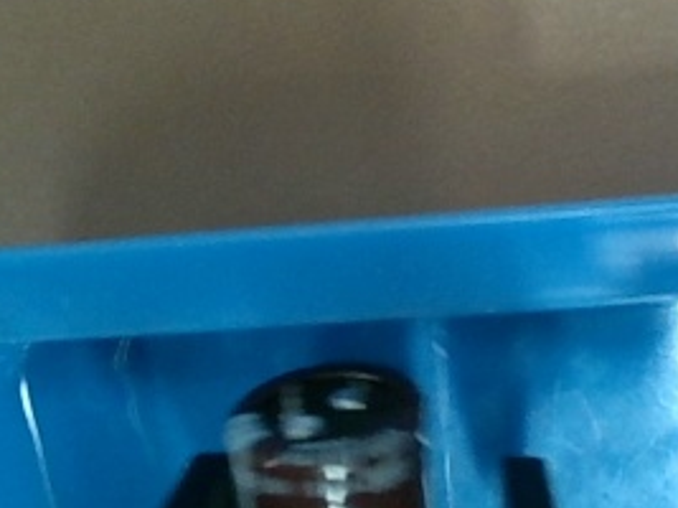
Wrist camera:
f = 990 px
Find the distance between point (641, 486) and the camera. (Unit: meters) ~0.166 meters
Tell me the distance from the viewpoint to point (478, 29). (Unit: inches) ~5.7 inches
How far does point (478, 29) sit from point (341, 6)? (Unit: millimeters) ~21 millimeters
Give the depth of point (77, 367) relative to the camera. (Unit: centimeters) ~17.2 centimeters
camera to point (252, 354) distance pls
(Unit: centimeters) ~16.9 centimeters
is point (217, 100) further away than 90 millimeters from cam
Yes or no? yes
